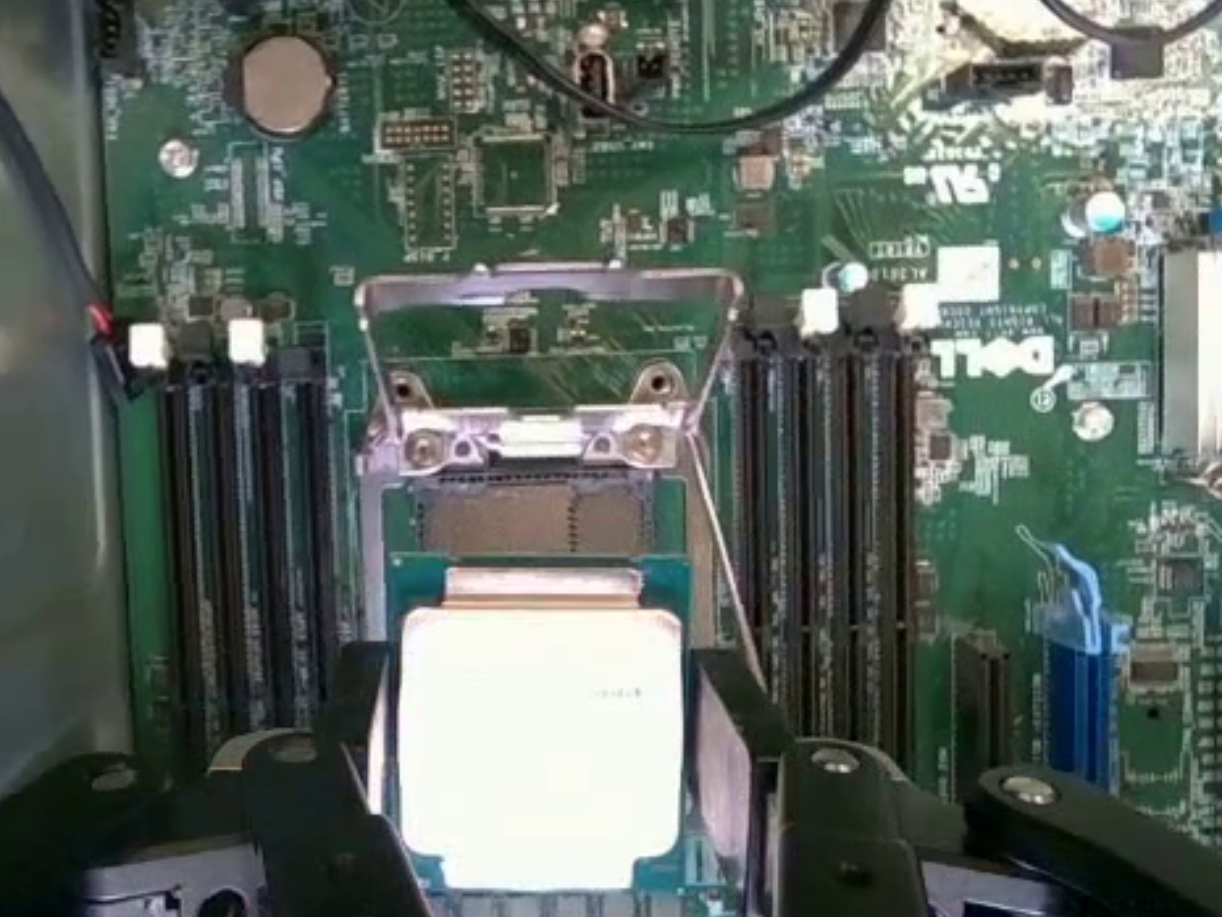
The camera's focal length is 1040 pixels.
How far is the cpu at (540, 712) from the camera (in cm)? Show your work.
Actual size: about 4.4 cm
Endpoints: (540, 568), (540, 892)
Size in the image = 892 - 568 = 324 px
Depth = focal length * actual size / size in the image = 1040 * 4.4 / 324 = 14.1 cm
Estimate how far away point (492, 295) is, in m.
0.223
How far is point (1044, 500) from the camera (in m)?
0.224
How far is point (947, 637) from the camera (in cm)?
22.7
